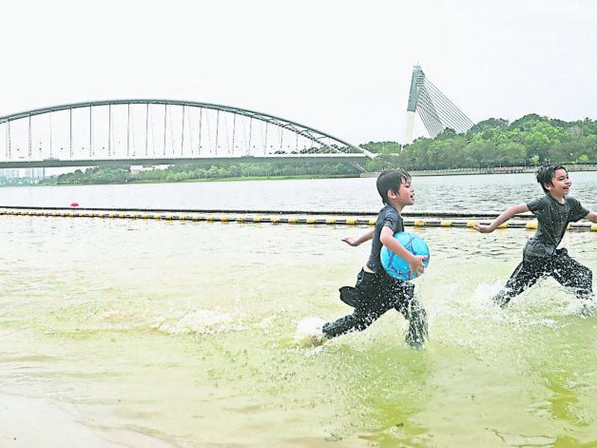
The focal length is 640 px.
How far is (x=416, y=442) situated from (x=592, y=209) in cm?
2659

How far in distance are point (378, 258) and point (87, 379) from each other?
2728mm

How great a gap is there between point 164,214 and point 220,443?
84.2 feet

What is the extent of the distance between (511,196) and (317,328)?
38.1 meters

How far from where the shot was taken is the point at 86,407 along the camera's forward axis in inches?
192

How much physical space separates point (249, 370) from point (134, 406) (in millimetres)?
1122

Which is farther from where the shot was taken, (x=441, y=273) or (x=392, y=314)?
(x=441, y=273)

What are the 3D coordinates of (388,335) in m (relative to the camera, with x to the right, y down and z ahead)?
(0.92, 1.14, 6.58)

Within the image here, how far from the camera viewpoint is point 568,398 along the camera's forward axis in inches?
183

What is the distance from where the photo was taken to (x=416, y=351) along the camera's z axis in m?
5.96

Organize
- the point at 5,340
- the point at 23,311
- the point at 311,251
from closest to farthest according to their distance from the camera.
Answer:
the point at 5,340 → the point at 23,311 → the point at 311,251

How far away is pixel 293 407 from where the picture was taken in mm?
4720

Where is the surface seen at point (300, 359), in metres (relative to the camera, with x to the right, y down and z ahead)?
(0.02, 1.23, 5.87)

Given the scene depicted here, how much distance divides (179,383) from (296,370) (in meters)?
0.99

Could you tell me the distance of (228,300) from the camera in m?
8.91

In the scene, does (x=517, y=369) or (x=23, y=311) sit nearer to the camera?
(x=517, y=369)

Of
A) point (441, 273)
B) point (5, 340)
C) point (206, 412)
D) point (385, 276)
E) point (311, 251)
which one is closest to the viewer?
point (206, 412)

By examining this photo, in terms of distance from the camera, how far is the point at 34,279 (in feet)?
37.2

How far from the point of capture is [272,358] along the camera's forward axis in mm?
5954

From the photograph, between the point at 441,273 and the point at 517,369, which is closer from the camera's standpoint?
the point at 517,369

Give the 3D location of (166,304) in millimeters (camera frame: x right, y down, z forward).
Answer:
(-1766, 1085, 8671)

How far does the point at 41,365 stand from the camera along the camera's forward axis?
19.8 feet

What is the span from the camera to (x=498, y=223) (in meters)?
6.90
